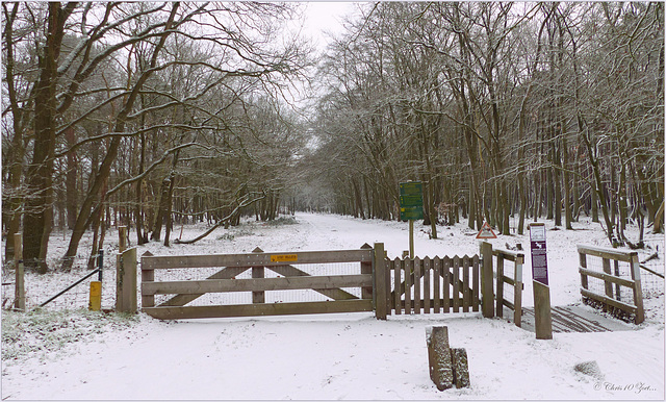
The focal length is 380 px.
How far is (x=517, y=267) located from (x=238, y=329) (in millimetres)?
4166

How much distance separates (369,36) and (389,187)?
21.8 metres

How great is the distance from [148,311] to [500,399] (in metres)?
5.01

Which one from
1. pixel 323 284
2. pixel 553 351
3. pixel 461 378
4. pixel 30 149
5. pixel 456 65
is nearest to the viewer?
pixel 461 378

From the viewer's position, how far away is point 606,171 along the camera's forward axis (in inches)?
915

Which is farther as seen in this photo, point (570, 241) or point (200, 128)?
point (570, 241)

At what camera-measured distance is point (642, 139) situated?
10742mm

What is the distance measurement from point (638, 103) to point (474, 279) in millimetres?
5444

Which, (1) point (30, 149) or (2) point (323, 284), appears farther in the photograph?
(1) point (30, 149)

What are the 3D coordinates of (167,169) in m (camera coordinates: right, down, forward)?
(-7.49, -1.43, 17.11)

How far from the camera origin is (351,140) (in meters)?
32.2

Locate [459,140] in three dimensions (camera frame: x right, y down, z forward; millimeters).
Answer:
(10123, -4874, 30375)

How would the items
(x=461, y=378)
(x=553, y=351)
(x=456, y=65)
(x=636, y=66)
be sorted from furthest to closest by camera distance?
(x=456, y=65) → (x=636, y=66) → (x=553, y=351) → (x=461, y=378)

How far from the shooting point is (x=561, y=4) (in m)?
17.0

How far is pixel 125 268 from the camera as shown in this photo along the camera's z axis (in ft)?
19.1

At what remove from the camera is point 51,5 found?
10320 mm

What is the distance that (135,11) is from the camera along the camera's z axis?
38.9 feet

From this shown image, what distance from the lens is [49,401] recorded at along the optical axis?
3510 mm

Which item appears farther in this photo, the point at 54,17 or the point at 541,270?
the point at 54,17

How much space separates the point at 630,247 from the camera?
13.7 meters

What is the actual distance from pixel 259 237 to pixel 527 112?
17.1m

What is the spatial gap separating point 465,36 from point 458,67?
49.5 inches

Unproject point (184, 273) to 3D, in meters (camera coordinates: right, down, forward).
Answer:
(-4.11, 2.00, 10.51)
